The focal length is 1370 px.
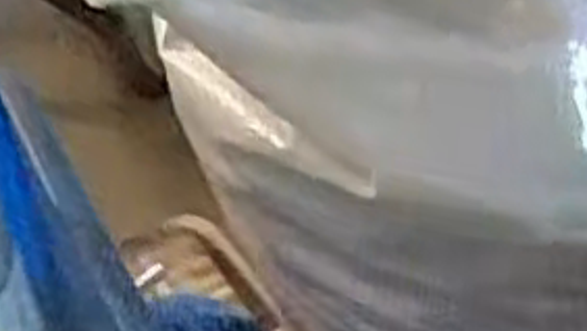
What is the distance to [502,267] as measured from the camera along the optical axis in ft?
1.465

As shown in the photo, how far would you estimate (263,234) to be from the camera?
21.21 inches

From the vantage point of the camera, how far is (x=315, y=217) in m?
0.491

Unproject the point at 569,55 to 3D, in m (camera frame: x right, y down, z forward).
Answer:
(0.084, -0.034, 0.420)

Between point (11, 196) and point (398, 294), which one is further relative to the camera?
point (11, 196)

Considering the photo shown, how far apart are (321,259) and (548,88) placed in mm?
132

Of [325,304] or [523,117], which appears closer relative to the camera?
[523,117]

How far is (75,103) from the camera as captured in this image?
1.611 m

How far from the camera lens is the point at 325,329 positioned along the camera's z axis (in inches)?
21.98

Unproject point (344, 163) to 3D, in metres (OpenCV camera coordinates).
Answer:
(0.016, -0.001, 0.430)

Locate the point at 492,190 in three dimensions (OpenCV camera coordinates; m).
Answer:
(0.061, 0.008, 0.418)

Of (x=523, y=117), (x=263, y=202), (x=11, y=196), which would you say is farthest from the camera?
(x=11, y=196)

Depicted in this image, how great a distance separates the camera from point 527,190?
1.371 feet

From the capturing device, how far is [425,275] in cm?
46.8

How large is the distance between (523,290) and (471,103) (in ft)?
0.247

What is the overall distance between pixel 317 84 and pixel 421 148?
0.037 metres

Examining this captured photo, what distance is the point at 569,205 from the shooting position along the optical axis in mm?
419

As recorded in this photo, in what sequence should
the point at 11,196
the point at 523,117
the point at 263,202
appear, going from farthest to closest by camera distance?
the point at 11,196
the point at 263,202
the point at 523,117

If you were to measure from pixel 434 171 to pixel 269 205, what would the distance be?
4.30 inches

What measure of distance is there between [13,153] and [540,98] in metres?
0.301

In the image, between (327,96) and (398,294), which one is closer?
(327,96)

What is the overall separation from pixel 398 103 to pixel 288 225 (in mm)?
110

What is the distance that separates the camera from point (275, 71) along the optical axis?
0.425 metres
